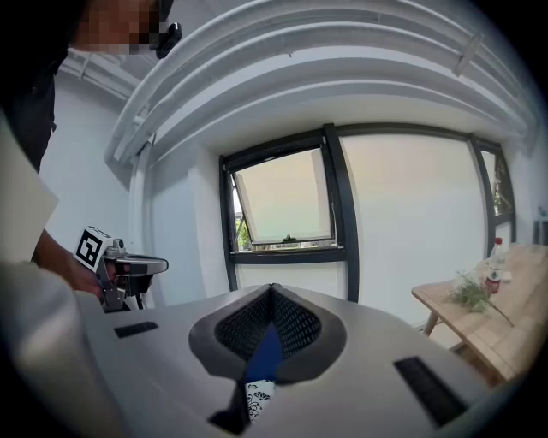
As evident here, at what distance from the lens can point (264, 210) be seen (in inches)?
40.58

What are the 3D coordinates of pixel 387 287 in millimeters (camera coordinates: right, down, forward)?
(711, 439, 604)

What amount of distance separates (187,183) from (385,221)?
4.089 ft

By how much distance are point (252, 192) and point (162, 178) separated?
787mm

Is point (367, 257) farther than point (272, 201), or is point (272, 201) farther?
point (272, 201)

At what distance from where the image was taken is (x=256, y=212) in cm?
105.4

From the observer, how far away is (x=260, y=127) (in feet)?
2.304

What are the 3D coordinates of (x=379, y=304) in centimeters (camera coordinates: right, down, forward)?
(68.9, 56.3, 61.6)

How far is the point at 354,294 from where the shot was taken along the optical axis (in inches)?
24.97

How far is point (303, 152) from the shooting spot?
0.877 meters

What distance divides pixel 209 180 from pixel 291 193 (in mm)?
597

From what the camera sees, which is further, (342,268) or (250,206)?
(250,206)

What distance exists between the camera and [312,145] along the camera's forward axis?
0.751 metres

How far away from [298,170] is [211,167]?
629 millimetres

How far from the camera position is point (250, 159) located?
0.890 m

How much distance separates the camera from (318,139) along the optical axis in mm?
718
